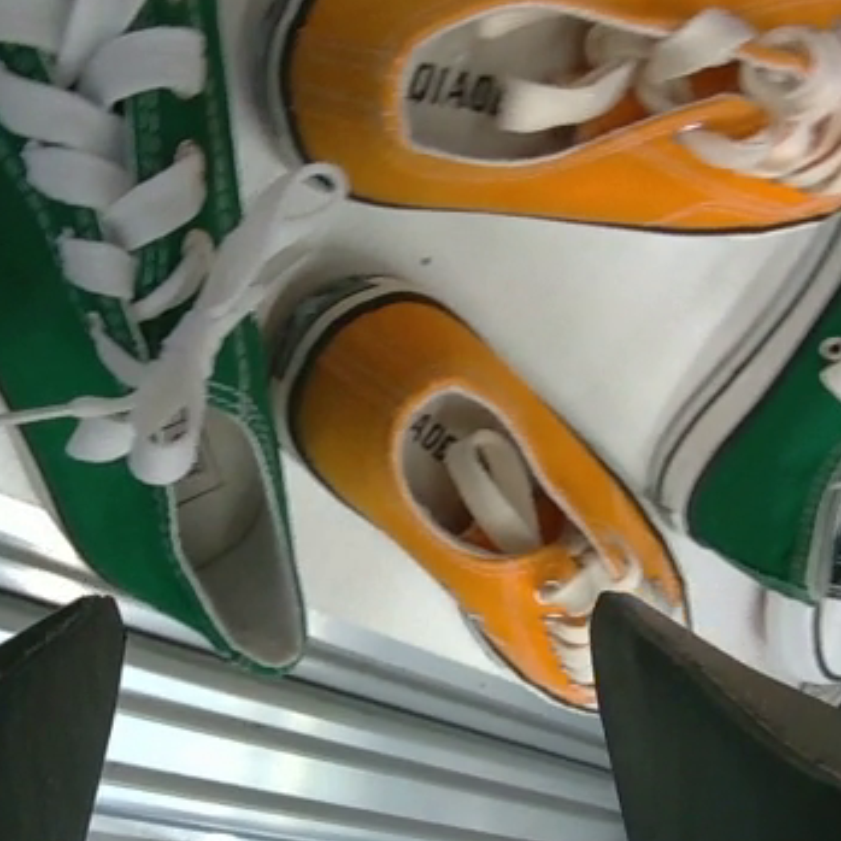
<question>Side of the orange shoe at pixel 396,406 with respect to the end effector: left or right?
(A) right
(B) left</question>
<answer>A</answer>
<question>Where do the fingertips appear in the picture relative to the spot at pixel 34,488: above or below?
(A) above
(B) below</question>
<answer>B</answer>
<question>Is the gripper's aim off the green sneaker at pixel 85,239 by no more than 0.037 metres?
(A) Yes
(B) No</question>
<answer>B</answer>
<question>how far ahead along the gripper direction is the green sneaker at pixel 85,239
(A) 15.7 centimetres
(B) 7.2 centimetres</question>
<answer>B</answer>
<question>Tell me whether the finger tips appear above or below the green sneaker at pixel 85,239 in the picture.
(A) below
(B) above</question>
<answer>A</answer>
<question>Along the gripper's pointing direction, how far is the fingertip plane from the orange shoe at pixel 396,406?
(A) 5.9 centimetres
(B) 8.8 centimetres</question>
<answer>B</answer>
